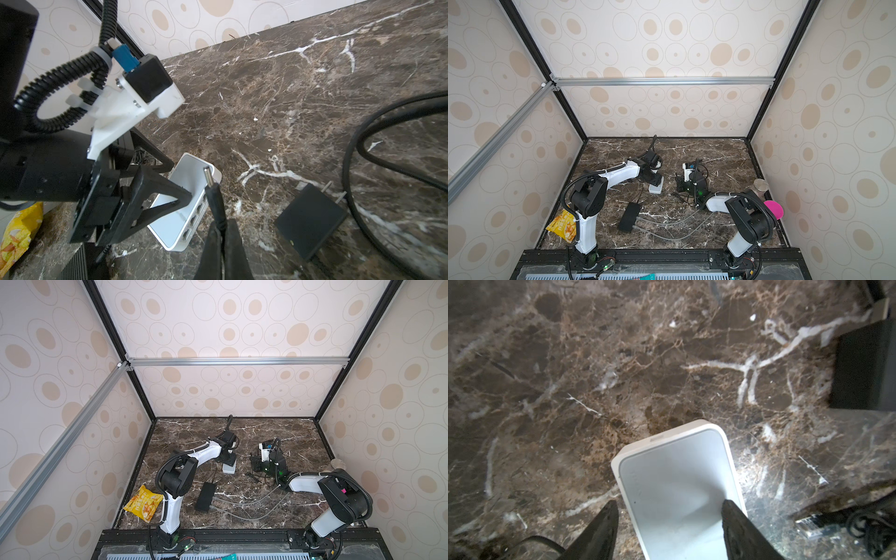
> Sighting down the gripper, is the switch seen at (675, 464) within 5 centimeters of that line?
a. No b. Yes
b.
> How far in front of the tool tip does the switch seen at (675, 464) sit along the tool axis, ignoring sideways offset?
1.0 centimeters
